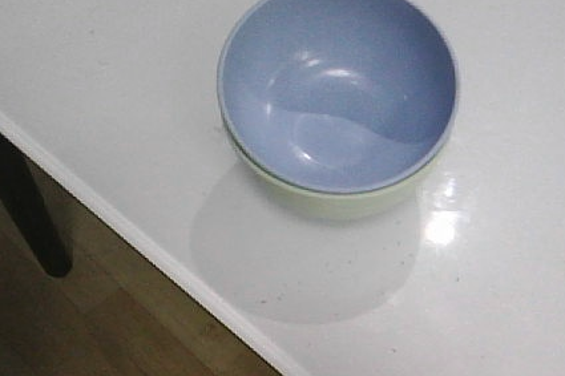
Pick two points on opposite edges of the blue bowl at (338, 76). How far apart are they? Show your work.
True span: about 13.3 cm
Edges: (218, 86), (456, 86)
Span in pixels = 456 - 218 = 238 px
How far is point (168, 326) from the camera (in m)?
1.175
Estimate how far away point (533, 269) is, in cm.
39.9
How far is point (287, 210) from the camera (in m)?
0.412
